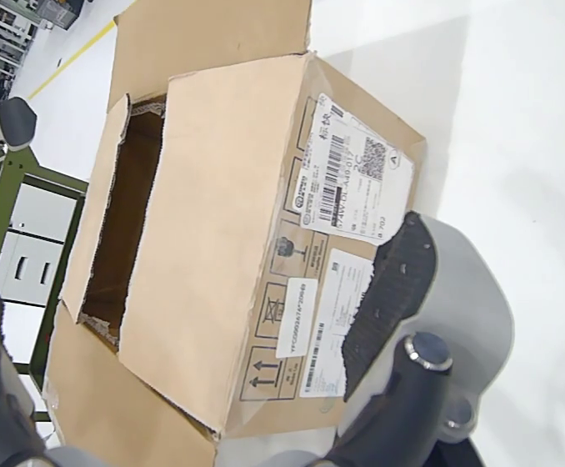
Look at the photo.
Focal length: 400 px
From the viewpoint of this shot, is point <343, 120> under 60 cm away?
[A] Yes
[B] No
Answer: A
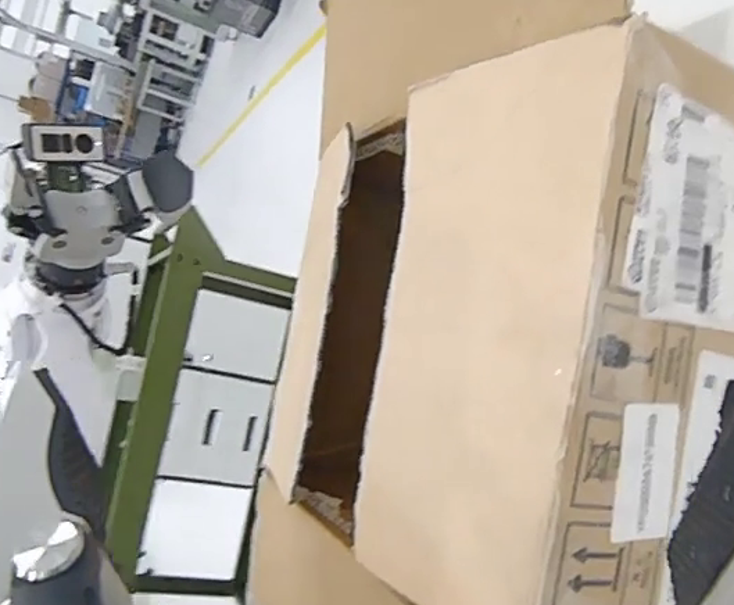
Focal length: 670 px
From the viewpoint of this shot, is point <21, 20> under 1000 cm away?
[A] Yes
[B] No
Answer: A
